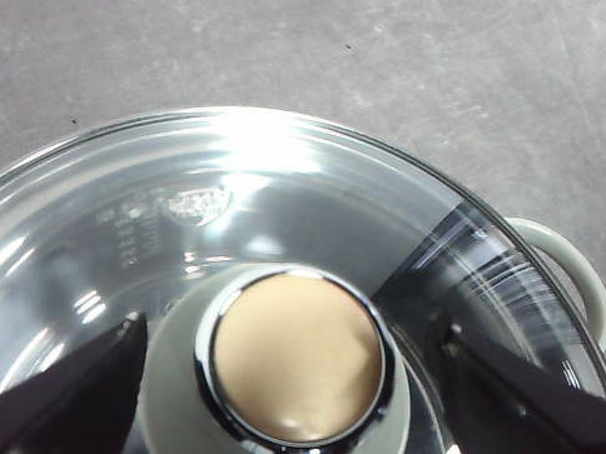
### What's the distance between the gripper's fingertips and the lid at (97, 230)?
(1) 110 mm
(2) 60 mm
1

